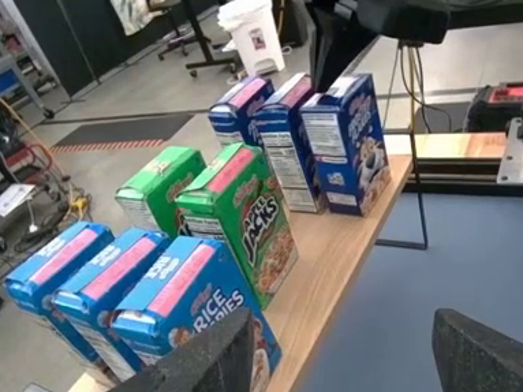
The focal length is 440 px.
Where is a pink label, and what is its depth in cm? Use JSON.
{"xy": [165, 301], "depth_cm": 24.5}
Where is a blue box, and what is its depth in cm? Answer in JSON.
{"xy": [89, 295], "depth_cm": 27.0}
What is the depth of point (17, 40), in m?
4.76
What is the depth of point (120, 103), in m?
4.53
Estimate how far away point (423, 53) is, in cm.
331.9
